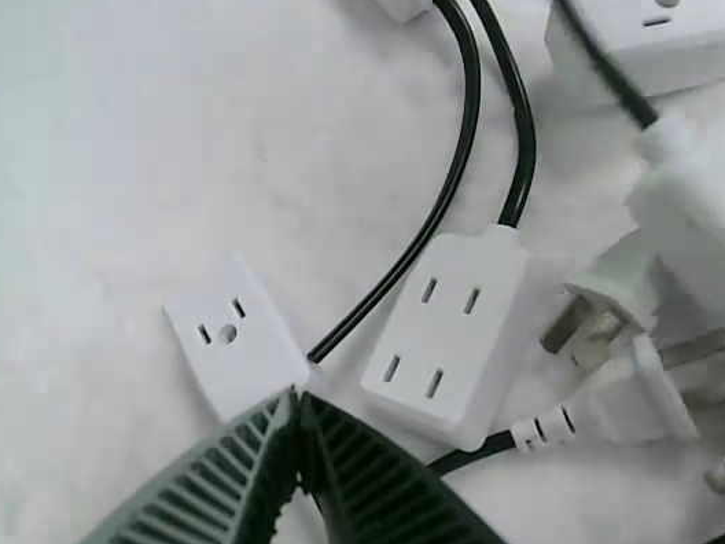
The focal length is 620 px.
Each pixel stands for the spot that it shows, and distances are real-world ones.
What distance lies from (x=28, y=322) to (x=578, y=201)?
194 millimetres

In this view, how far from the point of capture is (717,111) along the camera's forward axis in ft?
0.57

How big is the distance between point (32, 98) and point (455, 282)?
8.40 inches

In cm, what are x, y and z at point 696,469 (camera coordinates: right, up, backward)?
(7.6, -4.5, -14.3)

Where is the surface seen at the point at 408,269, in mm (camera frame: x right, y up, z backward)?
(14, 1, -184)

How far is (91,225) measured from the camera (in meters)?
0.23

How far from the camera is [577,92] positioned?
0.18 meters

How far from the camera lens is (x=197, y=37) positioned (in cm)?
25.0

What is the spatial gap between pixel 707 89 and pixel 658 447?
0.321ft

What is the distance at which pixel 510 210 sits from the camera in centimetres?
17.8

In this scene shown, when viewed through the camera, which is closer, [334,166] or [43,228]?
[334,166]

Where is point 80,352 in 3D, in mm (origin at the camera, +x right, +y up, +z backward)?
(-98, -28, -212)

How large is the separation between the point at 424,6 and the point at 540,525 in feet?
0.55

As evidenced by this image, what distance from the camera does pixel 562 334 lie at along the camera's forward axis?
163 mm

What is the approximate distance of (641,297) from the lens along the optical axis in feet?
0.50

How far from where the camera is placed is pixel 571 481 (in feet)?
0.49

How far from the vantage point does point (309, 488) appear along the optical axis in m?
0.12

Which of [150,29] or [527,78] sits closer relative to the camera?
[527,78]

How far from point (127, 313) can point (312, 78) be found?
105mm

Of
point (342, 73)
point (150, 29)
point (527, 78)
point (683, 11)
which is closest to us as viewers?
point (683, 11)

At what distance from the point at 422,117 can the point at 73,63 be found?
0.543 ft

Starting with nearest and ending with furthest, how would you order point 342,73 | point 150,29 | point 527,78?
1. point 527,78
2. point 342,73
3. point 150,29

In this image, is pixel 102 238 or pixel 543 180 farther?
pixel 102 238
